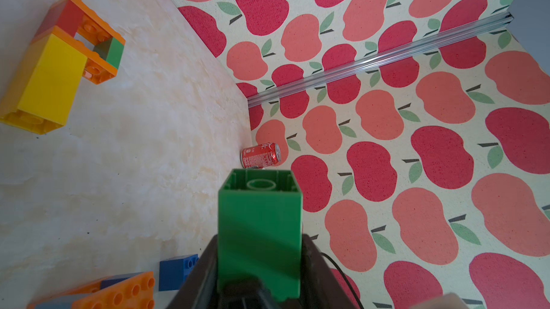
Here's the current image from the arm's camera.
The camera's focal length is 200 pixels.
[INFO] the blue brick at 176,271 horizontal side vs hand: left
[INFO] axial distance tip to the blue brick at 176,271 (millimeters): 91
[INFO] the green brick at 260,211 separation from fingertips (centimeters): 3
